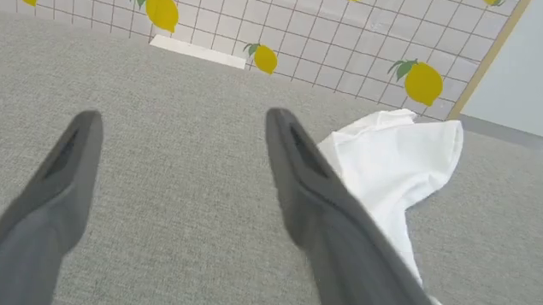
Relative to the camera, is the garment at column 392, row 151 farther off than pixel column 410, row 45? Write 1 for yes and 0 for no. 0
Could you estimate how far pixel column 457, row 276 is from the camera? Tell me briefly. Maybe 296 mm.
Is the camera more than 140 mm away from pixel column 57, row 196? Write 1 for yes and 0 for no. 0
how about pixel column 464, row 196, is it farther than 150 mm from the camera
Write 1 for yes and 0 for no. 1
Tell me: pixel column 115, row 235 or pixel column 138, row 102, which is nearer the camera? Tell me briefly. Pixel column 115, row 235 is in front.
